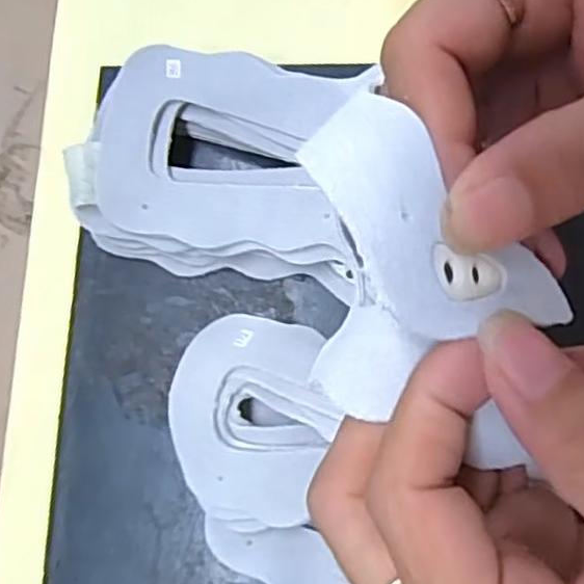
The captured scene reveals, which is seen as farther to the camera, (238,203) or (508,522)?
(238,203)

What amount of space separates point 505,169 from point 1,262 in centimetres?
26.0

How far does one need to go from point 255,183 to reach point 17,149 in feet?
0.420

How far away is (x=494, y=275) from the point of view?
142 mm

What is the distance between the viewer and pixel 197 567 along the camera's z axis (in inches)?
11.00

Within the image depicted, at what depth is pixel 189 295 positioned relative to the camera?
0.293 m

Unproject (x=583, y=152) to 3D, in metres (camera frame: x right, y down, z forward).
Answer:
(0.054, -0.026, 0.124)

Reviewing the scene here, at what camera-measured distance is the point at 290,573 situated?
0.266m

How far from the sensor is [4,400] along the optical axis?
1.049 feet

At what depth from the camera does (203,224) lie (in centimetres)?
27.4

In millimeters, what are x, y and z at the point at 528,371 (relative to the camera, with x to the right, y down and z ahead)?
(45, 15, 133)

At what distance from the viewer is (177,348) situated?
29.1cm

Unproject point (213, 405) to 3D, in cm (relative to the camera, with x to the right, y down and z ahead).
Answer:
(-2.6, 3.9, 26.4)

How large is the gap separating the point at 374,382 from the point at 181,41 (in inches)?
9.31

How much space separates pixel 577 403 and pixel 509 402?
0.012m

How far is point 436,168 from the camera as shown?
5.26 inches

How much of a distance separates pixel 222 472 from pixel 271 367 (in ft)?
0.132

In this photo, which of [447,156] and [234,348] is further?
[234,348]

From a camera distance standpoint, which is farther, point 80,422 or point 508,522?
point 80,422

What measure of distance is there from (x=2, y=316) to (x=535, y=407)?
258 millimetres

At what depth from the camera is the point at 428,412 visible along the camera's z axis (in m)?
0.137
